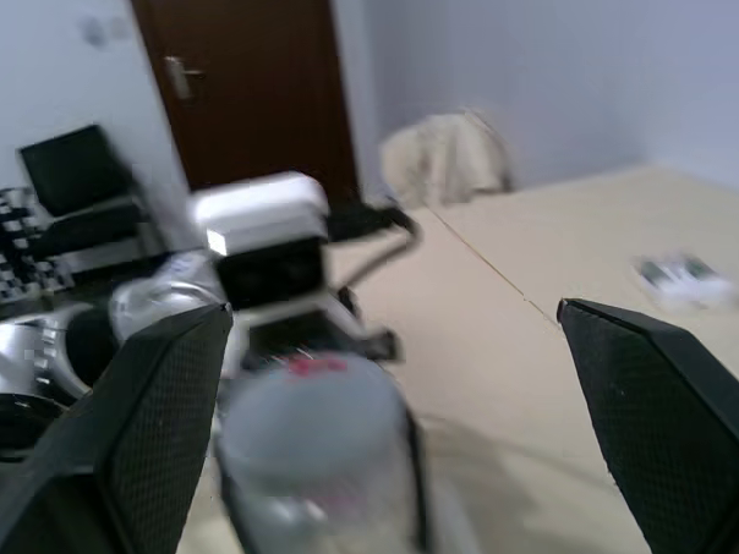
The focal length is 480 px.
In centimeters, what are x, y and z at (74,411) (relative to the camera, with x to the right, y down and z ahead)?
(-3.8, 1.7, 6.0)

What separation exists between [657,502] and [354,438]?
63mm

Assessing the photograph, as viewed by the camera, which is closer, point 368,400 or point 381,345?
point 368,400

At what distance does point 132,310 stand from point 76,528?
0.238 meters

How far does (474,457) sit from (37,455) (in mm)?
328

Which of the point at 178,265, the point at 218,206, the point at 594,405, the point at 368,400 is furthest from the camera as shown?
the point at 178,265

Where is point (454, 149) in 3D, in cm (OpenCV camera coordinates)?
(22.6, -34.4, 130.1)

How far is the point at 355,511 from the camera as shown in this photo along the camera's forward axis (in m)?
0.115

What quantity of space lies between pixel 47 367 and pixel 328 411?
23.3 centimetres

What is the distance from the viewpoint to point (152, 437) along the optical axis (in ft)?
0.207

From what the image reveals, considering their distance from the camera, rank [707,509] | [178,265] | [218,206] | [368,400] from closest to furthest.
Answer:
[707,509] < [368,400] < [218,206] < [178,265]

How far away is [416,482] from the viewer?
0.440ft

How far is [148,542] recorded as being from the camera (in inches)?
2.41

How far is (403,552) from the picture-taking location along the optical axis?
0.133 m

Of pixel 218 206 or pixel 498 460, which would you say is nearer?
pixel 218 206

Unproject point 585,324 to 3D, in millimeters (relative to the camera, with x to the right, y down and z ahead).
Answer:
(42, 9, 94)

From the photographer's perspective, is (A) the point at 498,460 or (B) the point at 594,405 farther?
(A) the point at 498,460

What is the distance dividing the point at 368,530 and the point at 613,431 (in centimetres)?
6.6

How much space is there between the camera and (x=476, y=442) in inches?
14.00

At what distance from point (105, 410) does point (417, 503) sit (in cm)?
10.0

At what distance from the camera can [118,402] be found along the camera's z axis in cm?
6.0

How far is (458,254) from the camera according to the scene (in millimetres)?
624

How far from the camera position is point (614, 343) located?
83 millimetres
